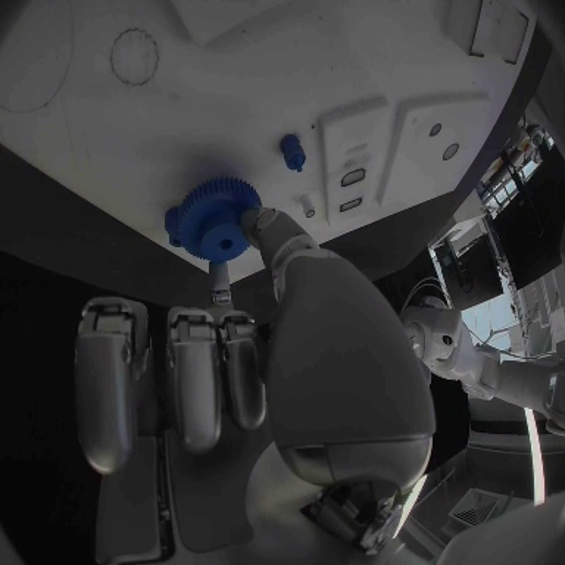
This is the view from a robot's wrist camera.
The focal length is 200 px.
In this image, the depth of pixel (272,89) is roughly 8.8 centimetres.
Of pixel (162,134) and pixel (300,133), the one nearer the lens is pixel (162,134).
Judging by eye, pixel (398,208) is 23.8 centimetres from the camera.
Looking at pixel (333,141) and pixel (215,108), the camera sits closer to pixel (215,108).
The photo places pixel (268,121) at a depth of 10.5 centimetres.
